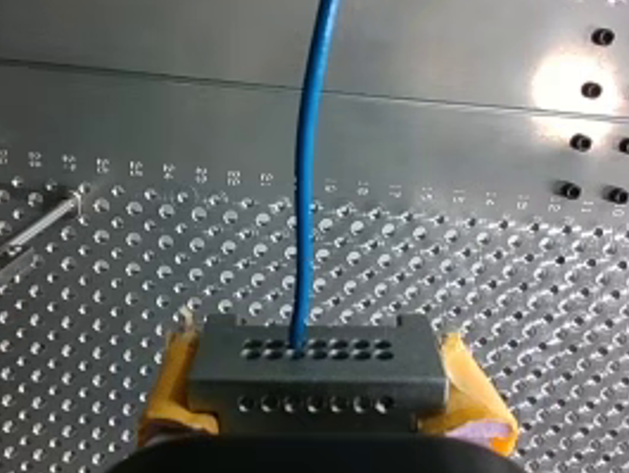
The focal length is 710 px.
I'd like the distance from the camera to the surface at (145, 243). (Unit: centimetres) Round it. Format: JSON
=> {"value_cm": 45}
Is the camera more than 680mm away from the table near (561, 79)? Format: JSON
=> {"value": false}
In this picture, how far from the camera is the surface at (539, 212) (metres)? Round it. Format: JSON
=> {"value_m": 0.45}
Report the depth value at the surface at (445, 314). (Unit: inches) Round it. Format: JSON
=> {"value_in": 18}
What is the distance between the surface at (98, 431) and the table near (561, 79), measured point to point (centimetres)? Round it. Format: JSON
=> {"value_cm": 38}
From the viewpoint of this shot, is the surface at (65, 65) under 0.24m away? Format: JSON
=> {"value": false}
